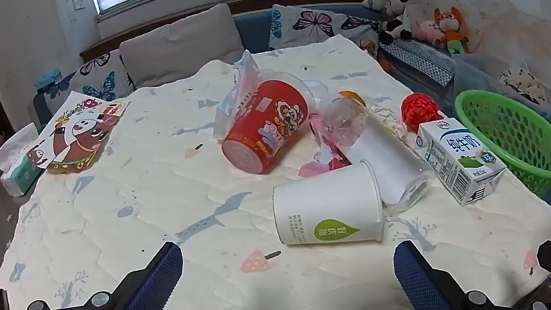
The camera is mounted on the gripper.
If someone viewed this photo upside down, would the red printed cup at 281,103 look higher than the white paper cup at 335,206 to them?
no

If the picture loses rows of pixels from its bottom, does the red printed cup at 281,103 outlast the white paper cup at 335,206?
yes

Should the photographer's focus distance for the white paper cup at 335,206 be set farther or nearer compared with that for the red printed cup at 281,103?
nearer

